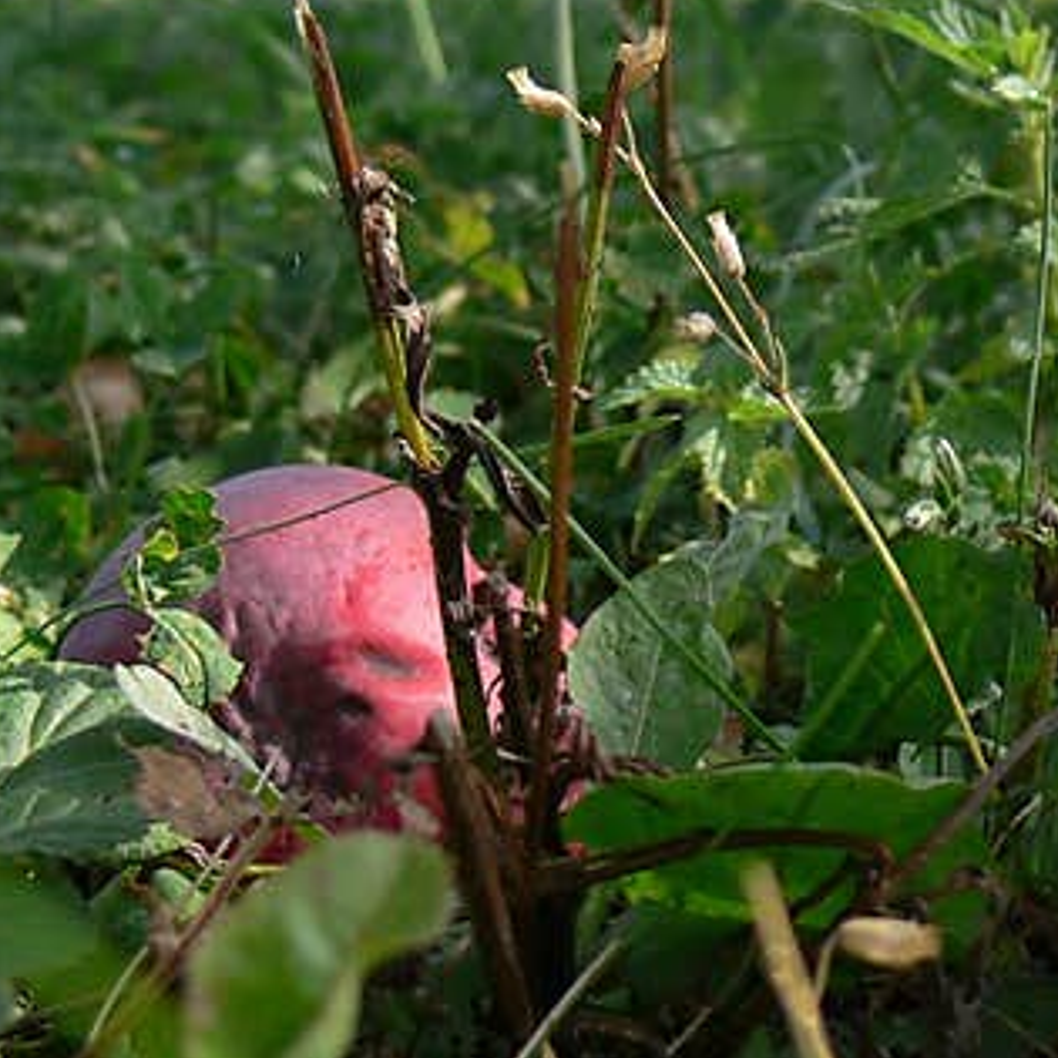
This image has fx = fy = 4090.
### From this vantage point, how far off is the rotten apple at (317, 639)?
Approximately 0.486 m.

